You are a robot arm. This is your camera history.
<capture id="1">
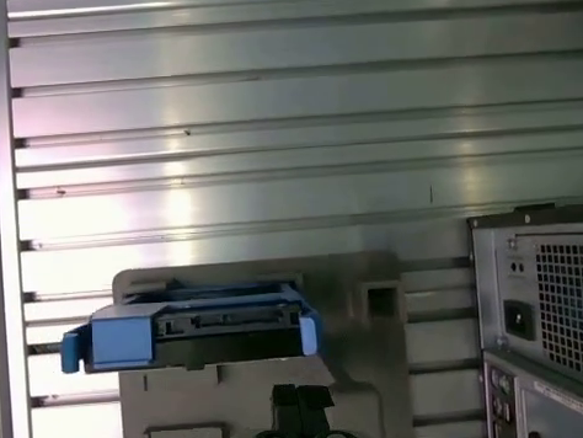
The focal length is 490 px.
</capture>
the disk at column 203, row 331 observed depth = 217 millimetres
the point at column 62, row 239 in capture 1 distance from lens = 368 millimetres
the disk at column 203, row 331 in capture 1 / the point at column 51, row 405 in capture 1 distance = 224 millimetres
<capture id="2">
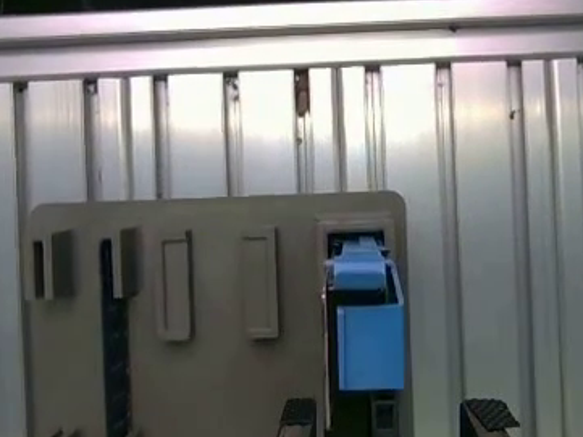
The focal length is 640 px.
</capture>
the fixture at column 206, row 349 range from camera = 357 millimetres
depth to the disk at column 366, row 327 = 199 millimetres
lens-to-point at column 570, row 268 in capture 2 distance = 348 millimetres
